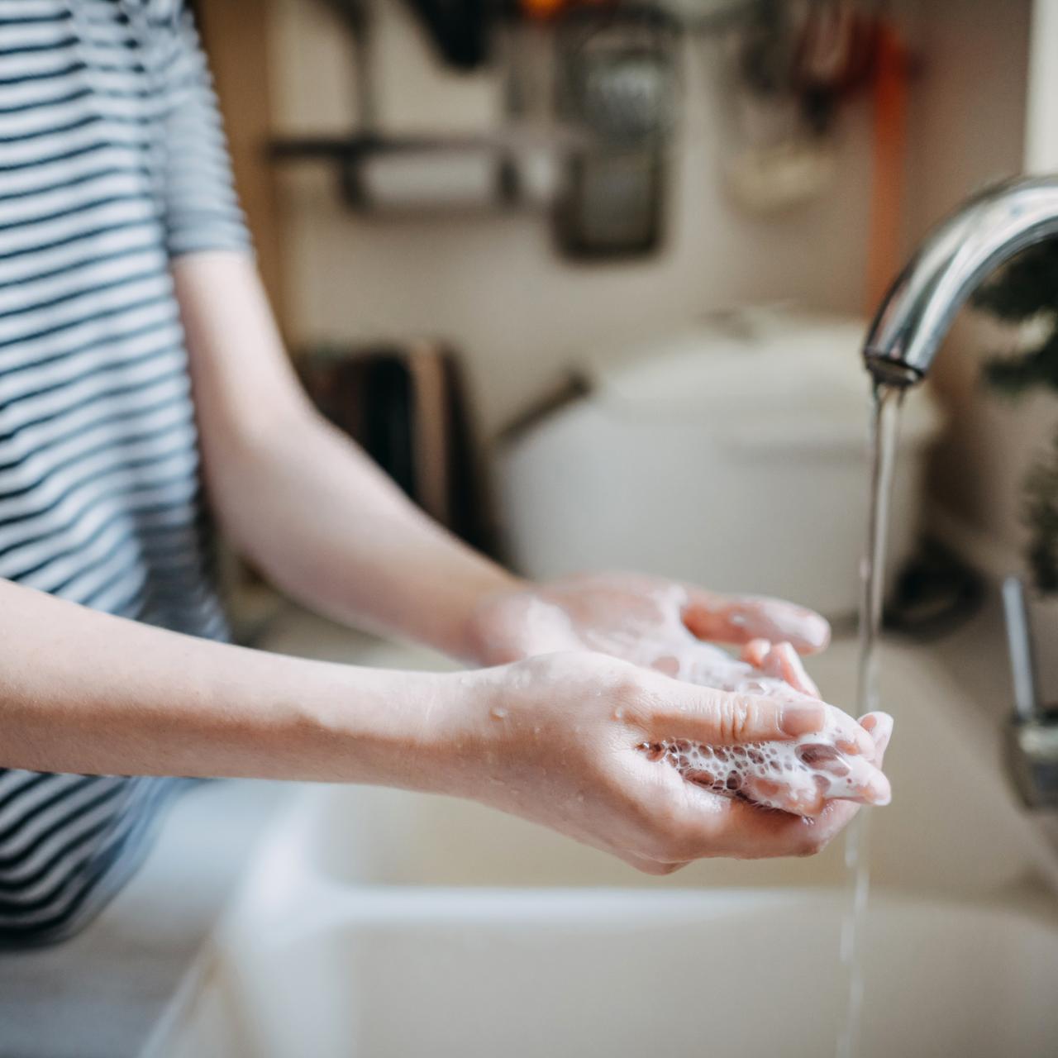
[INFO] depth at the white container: 113.8 cm
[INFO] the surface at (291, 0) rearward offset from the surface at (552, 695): 77.0 cm
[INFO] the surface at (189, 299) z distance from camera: 84.8 cm
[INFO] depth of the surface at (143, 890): 80.4 cm
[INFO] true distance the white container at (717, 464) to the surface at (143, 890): 52.5 cm
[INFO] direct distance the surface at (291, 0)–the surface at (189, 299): 63.5 cm
